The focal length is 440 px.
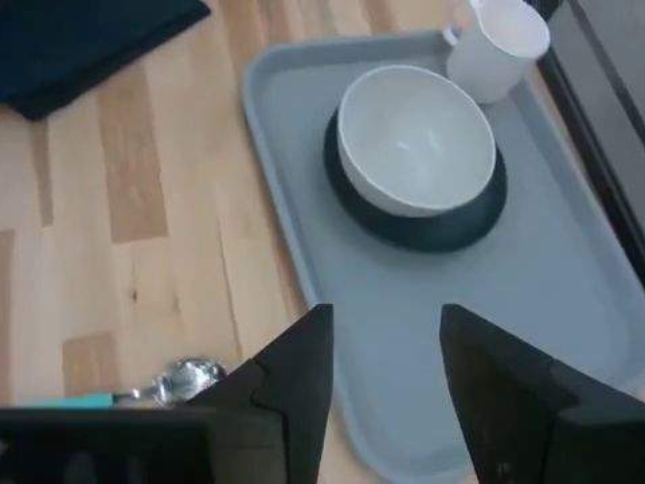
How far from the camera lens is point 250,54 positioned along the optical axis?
48.9 centimetres

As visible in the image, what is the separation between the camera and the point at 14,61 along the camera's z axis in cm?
41.5

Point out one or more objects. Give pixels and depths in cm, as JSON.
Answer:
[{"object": "dark round plate", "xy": [480, 222], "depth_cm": 43.2}]

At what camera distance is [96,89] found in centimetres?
43.7

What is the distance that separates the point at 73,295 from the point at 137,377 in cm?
8.6

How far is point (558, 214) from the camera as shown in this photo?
1.605 ft

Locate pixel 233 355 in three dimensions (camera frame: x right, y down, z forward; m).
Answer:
(-0.074, 0.095, 0.372)

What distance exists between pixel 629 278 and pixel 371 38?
0.39m

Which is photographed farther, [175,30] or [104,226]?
[175,30]

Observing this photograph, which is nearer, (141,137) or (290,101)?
(141,137)

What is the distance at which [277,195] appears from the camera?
0.41 metres

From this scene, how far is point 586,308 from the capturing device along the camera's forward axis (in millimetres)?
452

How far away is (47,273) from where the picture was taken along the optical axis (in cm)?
36.7

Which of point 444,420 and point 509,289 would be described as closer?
point 444,420

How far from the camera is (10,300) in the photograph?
0.35m

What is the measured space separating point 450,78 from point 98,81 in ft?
1.25

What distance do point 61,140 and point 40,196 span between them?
58 millimetres

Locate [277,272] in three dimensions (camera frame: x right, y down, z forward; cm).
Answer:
(-4.0, 2.8, 40.6)
